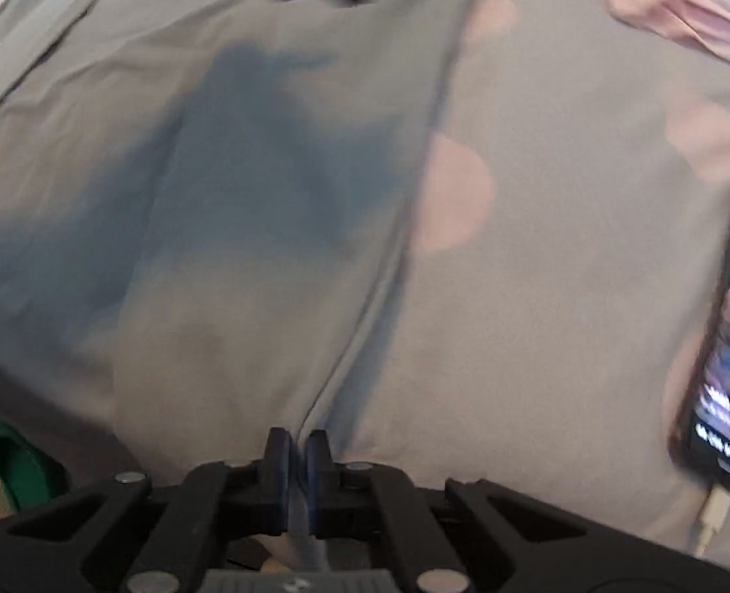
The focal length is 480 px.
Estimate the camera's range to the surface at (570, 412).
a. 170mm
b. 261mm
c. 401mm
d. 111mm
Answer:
a
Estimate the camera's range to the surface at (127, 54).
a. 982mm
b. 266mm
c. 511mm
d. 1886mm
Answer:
b
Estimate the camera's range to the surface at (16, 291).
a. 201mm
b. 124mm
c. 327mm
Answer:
a
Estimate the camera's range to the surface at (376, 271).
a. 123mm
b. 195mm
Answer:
b
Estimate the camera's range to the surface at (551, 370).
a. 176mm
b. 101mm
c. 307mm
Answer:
a
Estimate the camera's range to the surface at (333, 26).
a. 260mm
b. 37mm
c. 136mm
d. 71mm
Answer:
a
